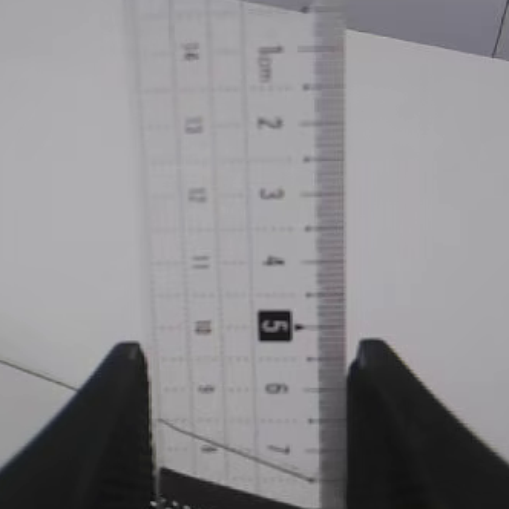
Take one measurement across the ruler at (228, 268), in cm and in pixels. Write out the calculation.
Real size ≈ 2.9 cm
Opposite edges: (149, 269), (343, 268)
Size in the image = √((343 - 149)² + (269 - 268)²) = 194 px
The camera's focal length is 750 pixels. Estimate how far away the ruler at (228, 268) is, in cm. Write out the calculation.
Depth = focal length · real size / size in the image = 750 · 2.9 / 194 = 11.2 cm
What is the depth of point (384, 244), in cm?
45.4
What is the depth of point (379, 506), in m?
0.097
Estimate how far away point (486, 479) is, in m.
0.079
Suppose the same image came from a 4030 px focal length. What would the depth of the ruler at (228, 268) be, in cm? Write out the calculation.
Depth = focal length · real size / size in the image = 4030 · 2.9 / 194 = 60.2 cm
